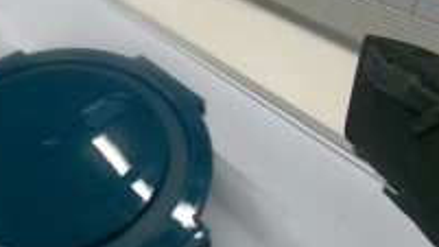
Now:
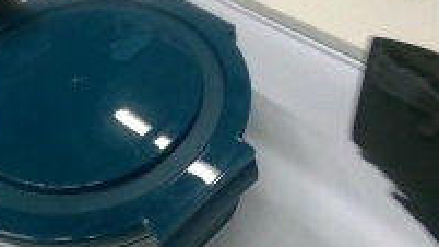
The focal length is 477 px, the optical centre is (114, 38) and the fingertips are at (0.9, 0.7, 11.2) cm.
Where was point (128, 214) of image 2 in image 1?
out of view
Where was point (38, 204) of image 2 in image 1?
out of view
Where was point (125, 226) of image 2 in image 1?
out of view
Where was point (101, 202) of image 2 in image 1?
out of view
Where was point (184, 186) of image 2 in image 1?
out of view
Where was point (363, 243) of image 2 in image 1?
out of view
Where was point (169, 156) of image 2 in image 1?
[128, 229]
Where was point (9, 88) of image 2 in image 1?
out of view
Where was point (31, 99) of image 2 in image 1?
[4, 158]
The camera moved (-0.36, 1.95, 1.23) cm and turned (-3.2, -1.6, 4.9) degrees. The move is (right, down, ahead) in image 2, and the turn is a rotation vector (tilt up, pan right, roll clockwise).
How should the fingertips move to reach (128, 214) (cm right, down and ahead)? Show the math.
Same point in image 1: out of view, so can't triangulate
Estimated depth: about 16.0 cm
Right of the camera = (x - centre x) * depth / focal length = (128 - 114) * 16.0 / 477 = 0.5 cm
Down from the camera = (y - centre y) * depth / focal length = (214 - 38) * 16.0 / 477 = 5.9 cm
Offset = (right, down, depth) - fingertips = (0.5, 5.9, 16.0) - (0.9, 0.7, 11.2) = (-0.4, 5.2, 4.8) cm
Between the fingers? no
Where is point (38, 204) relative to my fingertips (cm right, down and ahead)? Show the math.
Same point in image 1: out of view, so can't triangulate
Estimated depth: about 16.7 cm
Right of the camera = (x - centre x) * depth / focal length = (38 - 114) * 16.7 / 477 = -2.7 cm
Down from the camera = (y - centre y) * depth / focal length = (204 - 38) * 16.7 / 477 = 5.8 cm
Offset = (right, down, depth) - fingertips = (-2.7, 5.8, 16.7) - (0.9, 0.7, 11.2) = (-3.6, 5.1, 5.5) cm
Between the fingers? no
